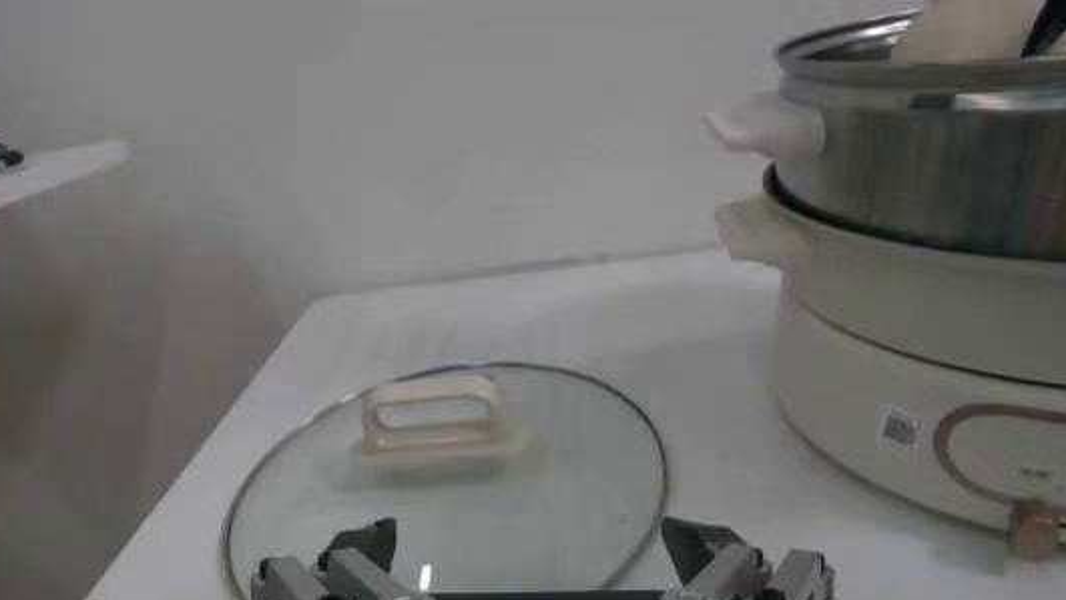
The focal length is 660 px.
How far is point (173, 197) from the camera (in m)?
0.731
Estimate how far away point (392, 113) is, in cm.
67.1
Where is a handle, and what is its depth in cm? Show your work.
Location: (773, 127)
Opposite edges: (709, 127), (824, 127)
Span in the image = 824 - 709 = 115 px
Real span ~ 5.6 cm
Depth = focal length * real span / span in the image = 660 * 5.6 / 115 = 32.1 cm
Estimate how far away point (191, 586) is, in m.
0.382
